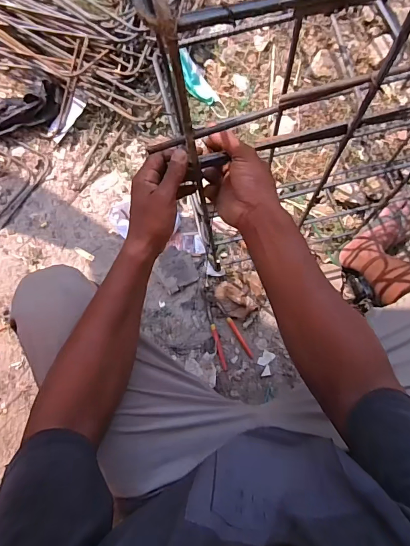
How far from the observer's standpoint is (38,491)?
1.091 feet

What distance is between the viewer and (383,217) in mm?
981

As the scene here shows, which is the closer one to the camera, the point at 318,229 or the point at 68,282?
the point at 68,282

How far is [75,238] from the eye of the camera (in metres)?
1.04

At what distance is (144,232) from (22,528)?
0.30 metres

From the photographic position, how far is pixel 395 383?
0.42 meters

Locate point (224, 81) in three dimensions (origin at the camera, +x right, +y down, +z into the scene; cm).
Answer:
(5.7, -55.1, 110.7)

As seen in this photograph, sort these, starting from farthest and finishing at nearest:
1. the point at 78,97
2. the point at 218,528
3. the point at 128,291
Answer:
1. the point at 78,97
2. the point at 128,291
3. the point at 218,528

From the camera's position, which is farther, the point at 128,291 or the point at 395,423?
the point at 128,291

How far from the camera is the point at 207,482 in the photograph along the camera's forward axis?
38.8 cm

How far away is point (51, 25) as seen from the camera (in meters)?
1.02

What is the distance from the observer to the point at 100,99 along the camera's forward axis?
103.6 centimetres

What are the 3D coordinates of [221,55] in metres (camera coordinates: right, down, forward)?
(0.047, -0.621, 1.102)

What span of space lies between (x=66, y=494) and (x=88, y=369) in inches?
5.04

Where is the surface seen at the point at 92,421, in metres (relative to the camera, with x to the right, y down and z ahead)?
(-0.123, 0.163, 0.424)

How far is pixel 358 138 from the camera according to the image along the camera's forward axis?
1098 millimetres

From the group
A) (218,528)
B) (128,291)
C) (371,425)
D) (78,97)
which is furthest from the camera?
(78,97)

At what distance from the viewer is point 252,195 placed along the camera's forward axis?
44.1cm

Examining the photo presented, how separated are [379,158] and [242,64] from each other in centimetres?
47.8

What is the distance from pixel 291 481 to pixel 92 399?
0.23 metres

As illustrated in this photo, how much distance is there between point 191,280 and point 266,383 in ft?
1.09

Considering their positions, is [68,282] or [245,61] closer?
[68,282]

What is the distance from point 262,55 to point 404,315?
0.87 metres
